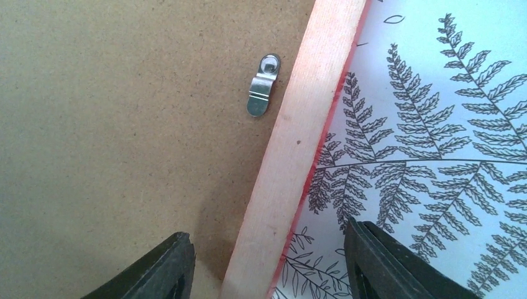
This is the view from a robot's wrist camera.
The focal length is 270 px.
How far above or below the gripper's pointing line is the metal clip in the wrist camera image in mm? up: 54 millimetres
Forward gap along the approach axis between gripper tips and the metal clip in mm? roughly 26 millimetres
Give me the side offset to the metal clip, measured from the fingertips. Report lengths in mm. left: 3 millimetres
